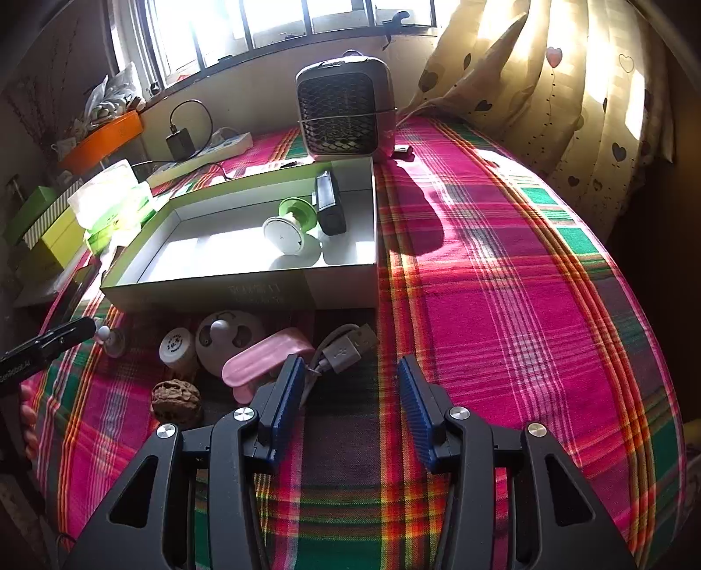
Input: Looking at this photo, what's the depth of the pink case seen at (263, 358)? I need it in cm.
Output: It's about 12.3 cm away.
Input: Looking at this photo, what's the depth of the small white jar seen at (178, 347)? I need it in cm.
Output: It's about 13.9 cm away.
Input: Looking at this photo, what's the depth of the grey heater seen at (346, 108)? I need it in cm.
Output: It's about 24.4 cm away.
Input: Looking at this photo, what's the depth of the round white fan seen at (228, 340)? I need it in cm.
Output: It's about 13.8 cm away.
Input: Looking at this photo, what's the depth of the green-and-white spool seen at (289, 228)? I need it in cm.
Output: It's about 18.4 cm away.
Input: Looking at this photo, what's the depth of the open green box seen at (246, 287)? I need it in cm.
Output: It's about 14.9 cm away.
